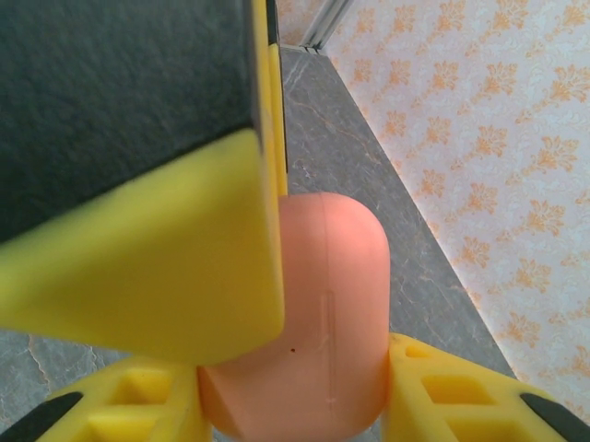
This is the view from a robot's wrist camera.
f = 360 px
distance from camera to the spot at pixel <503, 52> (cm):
54.8
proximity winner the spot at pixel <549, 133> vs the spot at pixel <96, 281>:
spot at pixel <96, 281>
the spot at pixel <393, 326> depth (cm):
49.8
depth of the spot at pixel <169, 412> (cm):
5.8
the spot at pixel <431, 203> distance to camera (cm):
67.3
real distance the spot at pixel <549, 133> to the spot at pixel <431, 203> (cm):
21.6
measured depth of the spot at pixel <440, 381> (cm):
7.0
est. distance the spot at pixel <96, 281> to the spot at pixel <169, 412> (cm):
2.7
